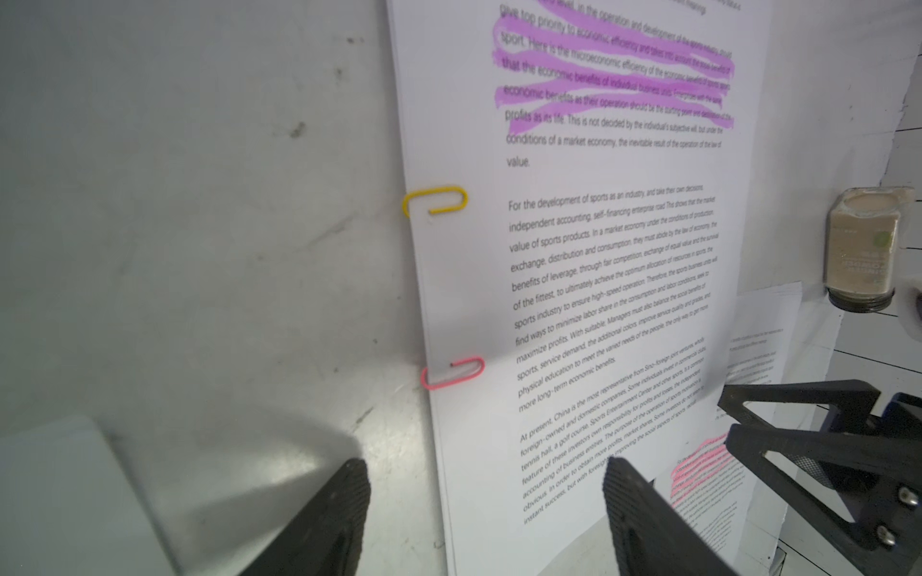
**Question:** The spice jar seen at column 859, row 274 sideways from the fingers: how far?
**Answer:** It comes to 34.6 cm to the right.

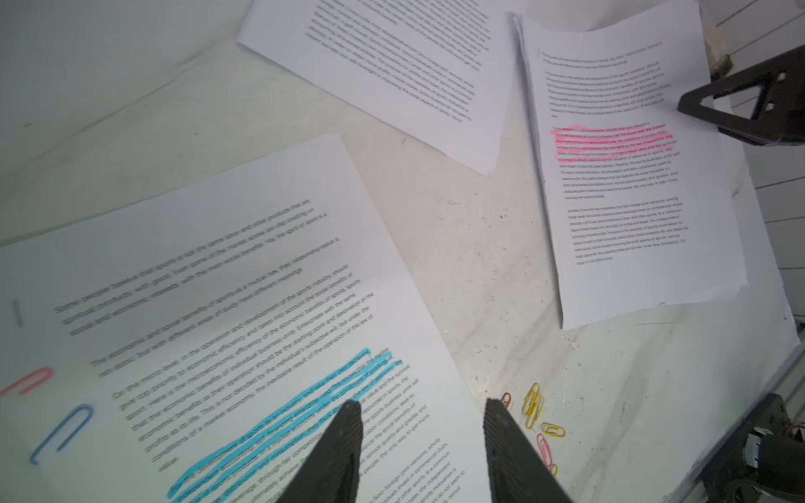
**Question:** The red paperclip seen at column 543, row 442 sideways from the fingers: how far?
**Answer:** It comes to 11.3 cm to the right.

